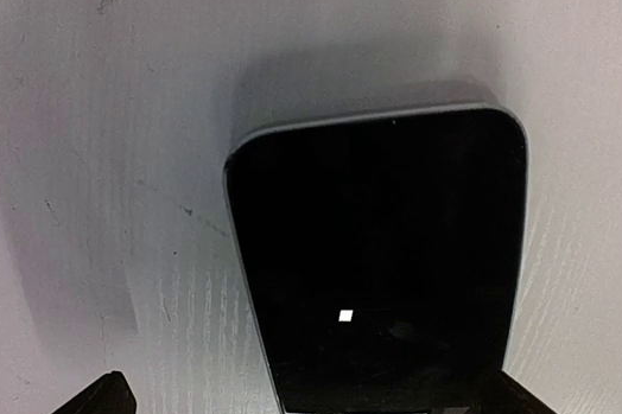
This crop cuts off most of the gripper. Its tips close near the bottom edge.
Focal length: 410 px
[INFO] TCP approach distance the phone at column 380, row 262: 1.7 cm
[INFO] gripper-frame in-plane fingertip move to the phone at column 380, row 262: 1.9 cm right / 3.3 cm up
